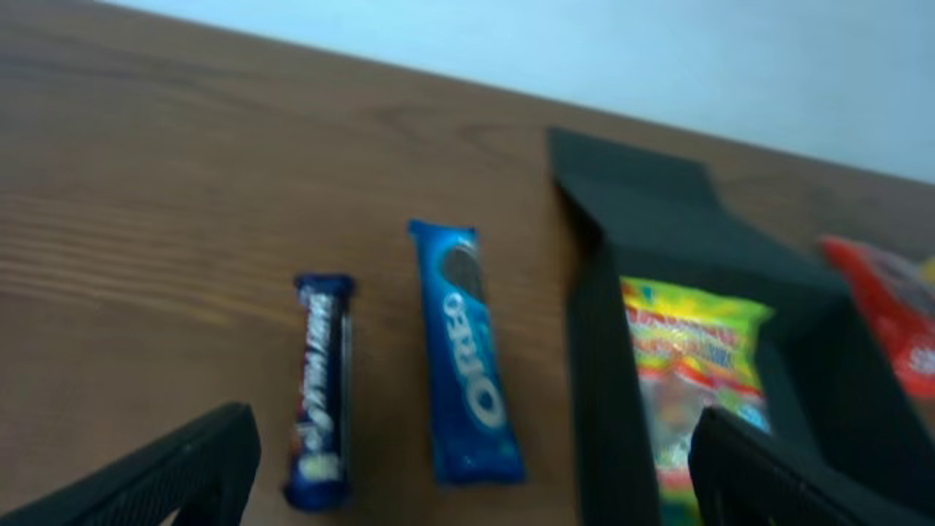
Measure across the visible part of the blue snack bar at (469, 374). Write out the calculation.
True size ~ 16.6 cm
Edge pixels: (454, 228), (480, 481)
Apparent size = sqrt((480 - 454)**2 + (481 - 228)**2) = 254 px
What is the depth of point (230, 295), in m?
0.32
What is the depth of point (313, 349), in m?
0.28
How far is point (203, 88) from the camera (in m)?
0.44
